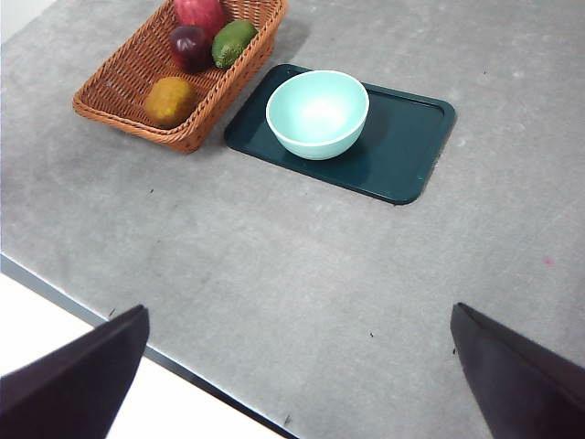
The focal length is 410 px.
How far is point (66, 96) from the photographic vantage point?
643 millimetres

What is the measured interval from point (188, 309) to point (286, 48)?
417 millimetres

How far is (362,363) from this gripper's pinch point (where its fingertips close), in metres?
0.28

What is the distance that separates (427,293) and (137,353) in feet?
1.11

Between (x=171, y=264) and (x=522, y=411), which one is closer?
(x=522, y=411)

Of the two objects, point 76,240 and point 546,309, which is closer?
point 546,309

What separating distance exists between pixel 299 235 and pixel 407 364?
0.563ft

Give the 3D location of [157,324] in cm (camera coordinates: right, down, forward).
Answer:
(-14.7, 11.0, 42.7)

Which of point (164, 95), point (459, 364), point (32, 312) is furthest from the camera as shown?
point (164, 95)

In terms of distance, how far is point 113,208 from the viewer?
1.692 ft

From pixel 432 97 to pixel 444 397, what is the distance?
0.36m

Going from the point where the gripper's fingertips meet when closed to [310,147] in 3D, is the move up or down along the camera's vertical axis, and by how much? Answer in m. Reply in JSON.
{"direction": "up", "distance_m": 0.108}

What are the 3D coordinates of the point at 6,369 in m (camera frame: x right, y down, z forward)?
(-0.305, 0.158, 0.428)

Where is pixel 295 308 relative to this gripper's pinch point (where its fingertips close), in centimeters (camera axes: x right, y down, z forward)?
(-0.5, 6.2, 29.2)

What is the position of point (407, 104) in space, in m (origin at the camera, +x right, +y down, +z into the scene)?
(0.138, -0.146, 0.533)

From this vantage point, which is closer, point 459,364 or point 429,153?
point 459,364

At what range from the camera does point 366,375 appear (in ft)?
1.23

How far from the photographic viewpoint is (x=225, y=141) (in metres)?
0.55

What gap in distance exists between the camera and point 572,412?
75mm

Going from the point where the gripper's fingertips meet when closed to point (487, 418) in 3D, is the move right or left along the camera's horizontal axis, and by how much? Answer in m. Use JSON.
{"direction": "right", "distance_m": 0.046}

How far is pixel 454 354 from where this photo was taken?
14.68 inches

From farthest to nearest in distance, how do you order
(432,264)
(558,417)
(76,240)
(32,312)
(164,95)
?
(164,95)
(76,240)
(32,312)
(432,264)
(558,417)

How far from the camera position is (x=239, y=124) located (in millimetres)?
557

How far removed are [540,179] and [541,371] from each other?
433mm

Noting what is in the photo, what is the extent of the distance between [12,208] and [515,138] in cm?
63.4

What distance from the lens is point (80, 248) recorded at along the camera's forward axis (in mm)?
491

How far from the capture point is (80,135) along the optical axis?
1.943 ft
